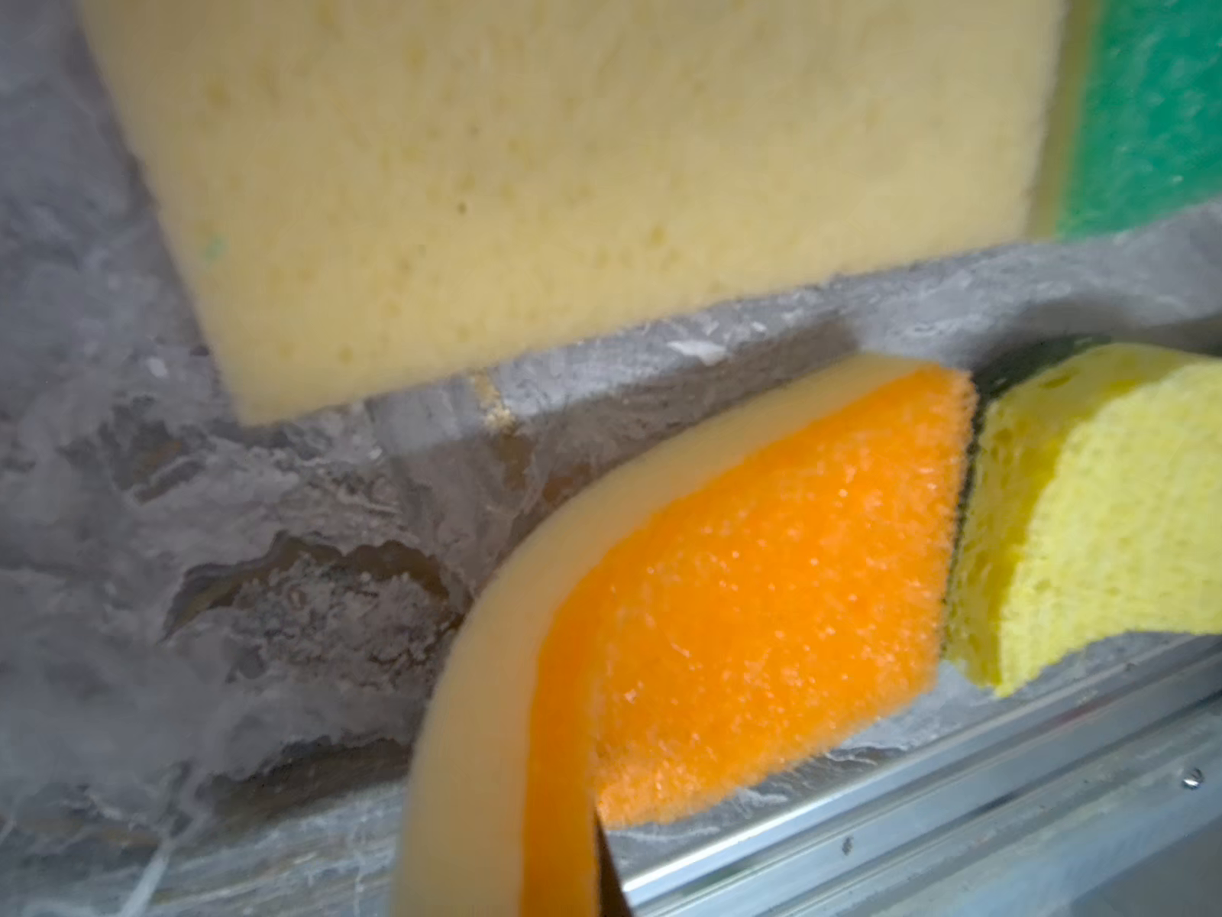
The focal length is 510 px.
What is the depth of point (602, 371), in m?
0.088
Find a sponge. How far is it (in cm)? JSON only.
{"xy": [1121, 526], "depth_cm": 11.1}
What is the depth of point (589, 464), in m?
0.093
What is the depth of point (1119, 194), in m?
0.084
